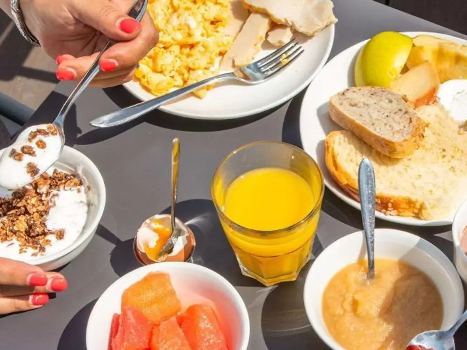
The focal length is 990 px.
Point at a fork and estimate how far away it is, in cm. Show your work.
Pixel: (238, 74)
Edges: (93, 126), (304, 50)
Apparent span = √((304 - 93)² + (126 - 50)²) = 224 px
Real span ≈ 22.4 cm
Depth = focal length × real span / apparent span = 990 × 22.4 / 224 = 99.0 cm
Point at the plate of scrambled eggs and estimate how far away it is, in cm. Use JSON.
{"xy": [211, 35], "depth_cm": 102.2}
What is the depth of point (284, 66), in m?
0.996
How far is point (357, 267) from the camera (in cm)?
86.8
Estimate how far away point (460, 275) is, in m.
0.864
